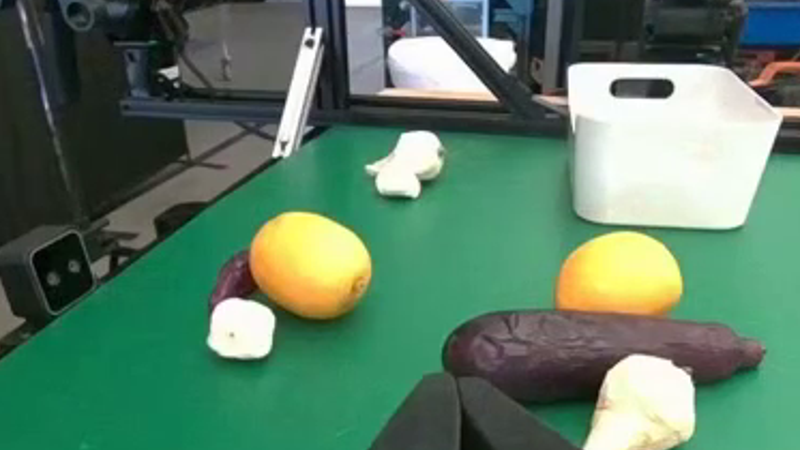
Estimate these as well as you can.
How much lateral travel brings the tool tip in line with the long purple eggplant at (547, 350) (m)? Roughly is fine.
Right 0.06 meters.
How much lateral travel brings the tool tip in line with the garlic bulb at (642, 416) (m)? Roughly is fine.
Right 0.09 meters.
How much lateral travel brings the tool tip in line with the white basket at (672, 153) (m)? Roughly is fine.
Right 0.18 meters.
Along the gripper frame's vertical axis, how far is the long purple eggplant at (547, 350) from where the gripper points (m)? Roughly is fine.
Down 0.08 meters.
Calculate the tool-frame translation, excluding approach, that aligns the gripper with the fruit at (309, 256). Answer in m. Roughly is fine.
Left 0.05 meters and down 0.06 meters.
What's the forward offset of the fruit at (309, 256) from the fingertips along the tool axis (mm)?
Around 266 millimeters.
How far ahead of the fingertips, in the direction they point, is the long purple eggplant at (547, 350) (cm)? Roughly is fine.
Around 19 centimeters.
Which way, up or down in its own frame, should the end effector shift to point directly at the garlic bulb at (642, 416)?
Down.
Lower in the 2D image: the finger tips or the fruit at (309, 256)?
The finger tips.
